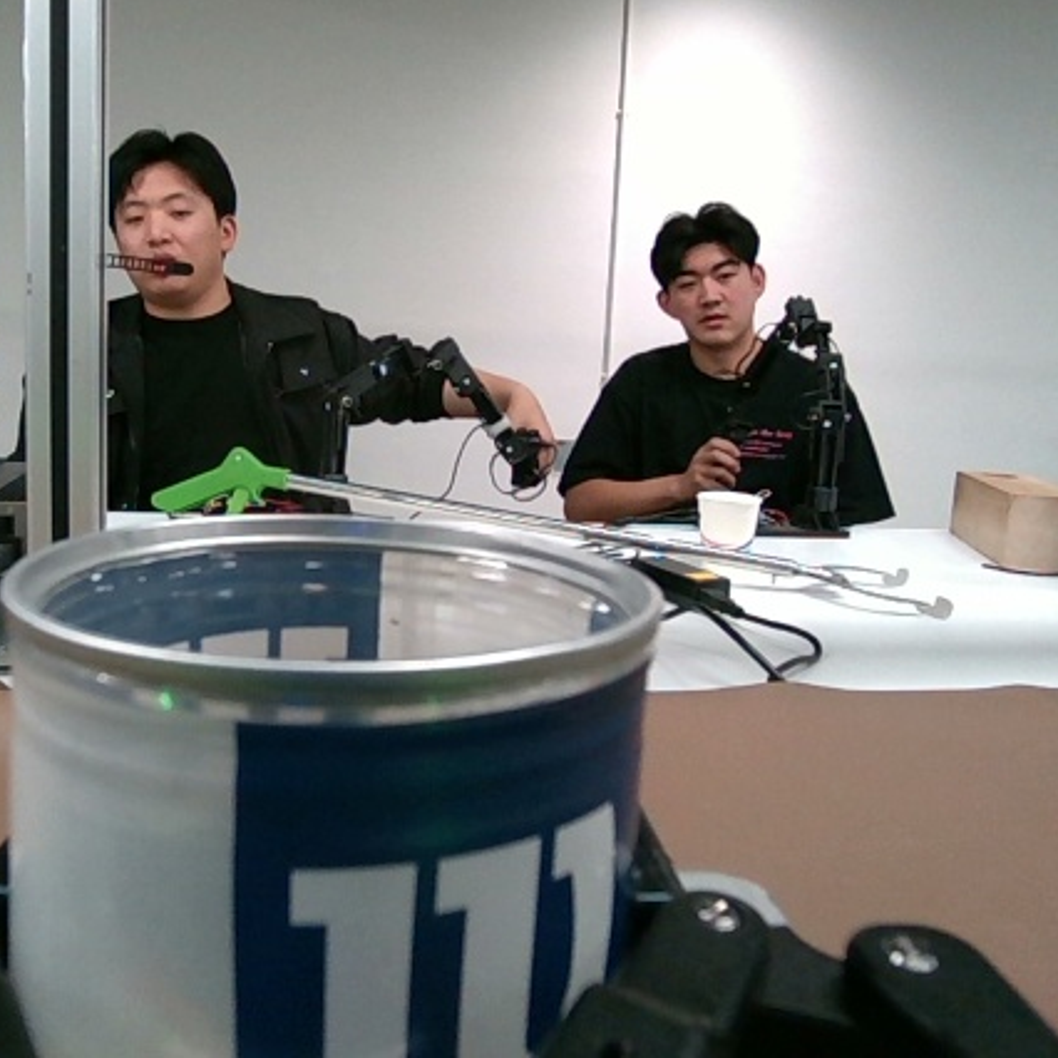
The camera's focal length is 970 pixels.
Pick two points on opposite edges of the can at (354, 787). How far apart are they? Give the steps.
Physical size ~ 7.1 cm
Edges: (11, 787), (637, 787)
Apparent size = 637 - 11 = 626 px
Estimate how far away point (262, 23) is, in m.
3.465
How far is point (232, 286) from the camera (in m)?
1.558
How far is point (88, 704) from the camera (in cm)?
9.4
